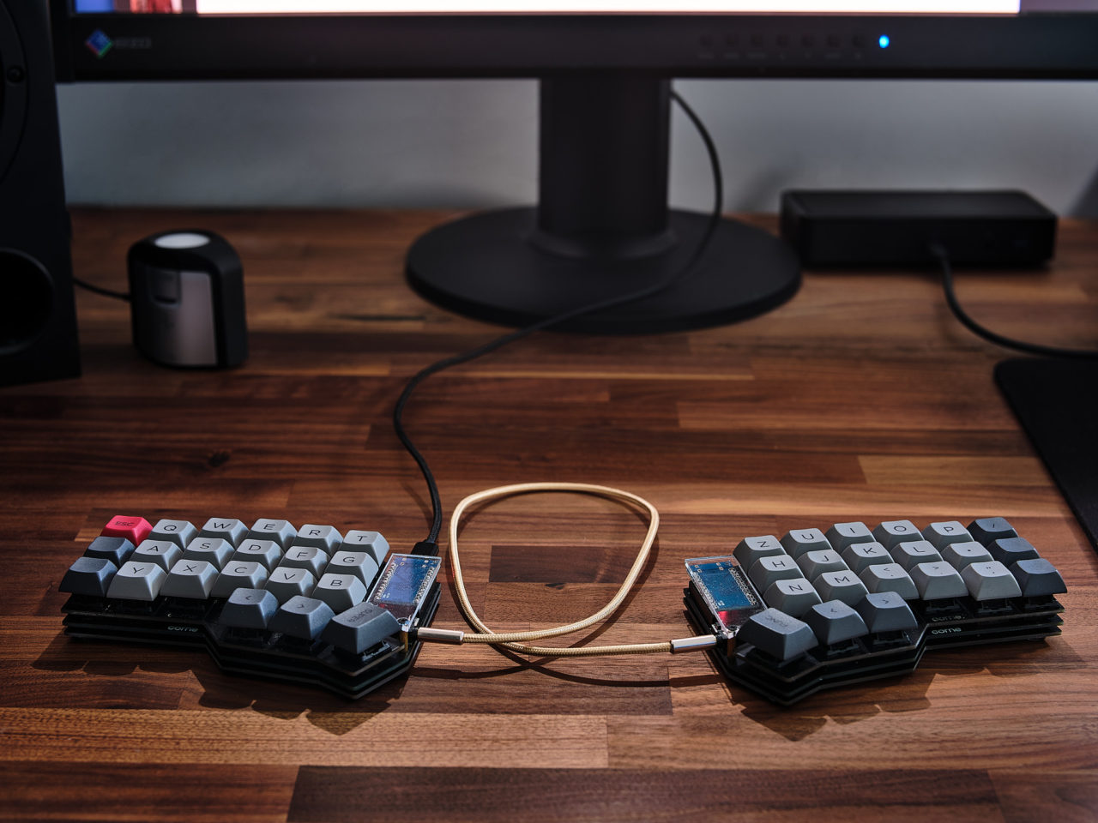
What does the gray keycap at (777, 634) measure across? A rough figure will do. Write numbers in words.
Twenty-nine millimetres

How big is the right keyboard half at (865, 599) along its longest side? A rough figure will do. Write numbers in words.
One hundred forty millimetres

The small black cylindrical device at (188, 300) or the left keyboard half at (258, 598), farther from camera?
The small black cylindrical device

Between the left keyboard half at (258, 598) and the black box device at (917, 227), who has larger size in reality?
The black box device

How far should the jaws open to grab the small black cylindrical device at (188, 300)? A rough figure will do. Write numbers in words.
Sixty-one millimetres

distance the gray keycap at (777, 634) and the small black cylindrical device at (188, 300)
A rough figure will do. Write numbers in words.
Three hundred eighty-nine millimetres

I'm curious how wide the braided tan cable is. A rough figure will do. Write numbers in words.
Seventy-one millimetres

